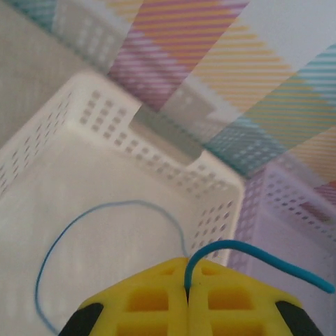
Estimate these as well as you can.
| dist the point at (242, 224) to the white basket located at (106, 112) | 19.7 cm. |
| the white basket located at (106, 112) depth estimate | 28.5 cm. |
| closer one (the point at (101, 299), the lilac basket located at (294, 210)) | The point at (101, 299). |
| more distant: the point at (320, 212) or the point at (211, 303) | The point at (320, 212). |
